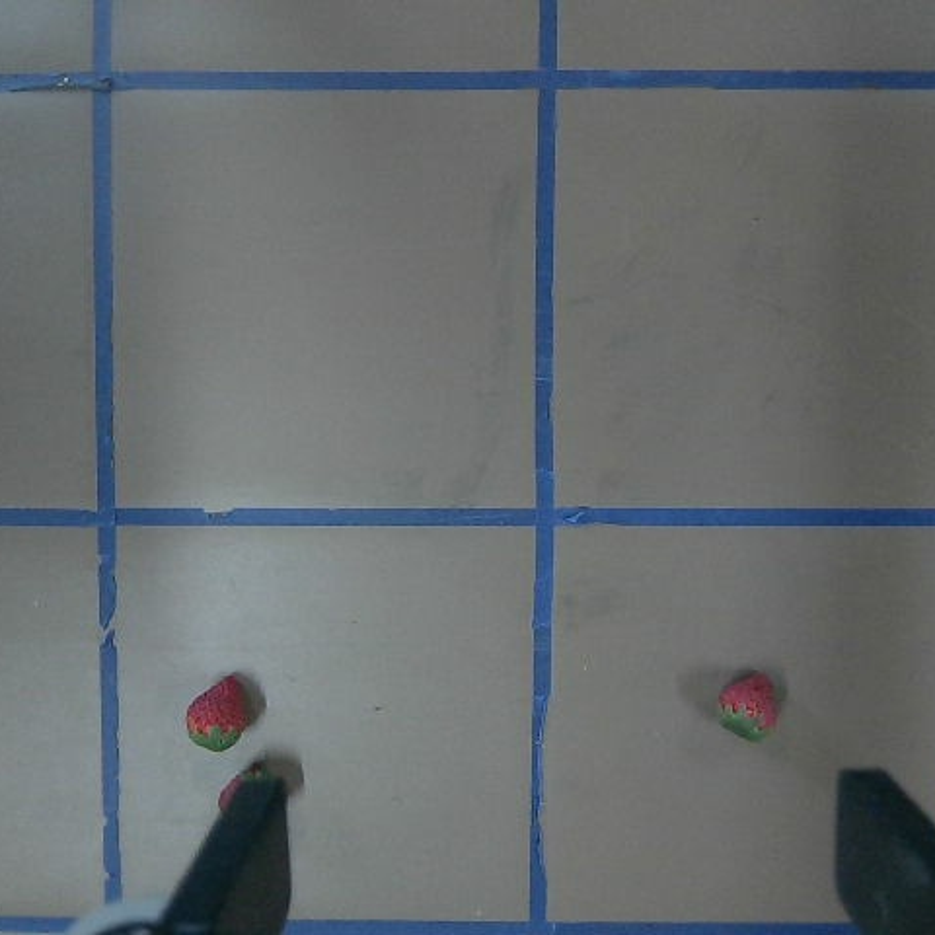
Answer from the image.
tool tip to the lone strawberry, distance please
In cm, please. Tell me briefly.
The lone strawberry sits 34.6 cm from the gripper's fingertips.
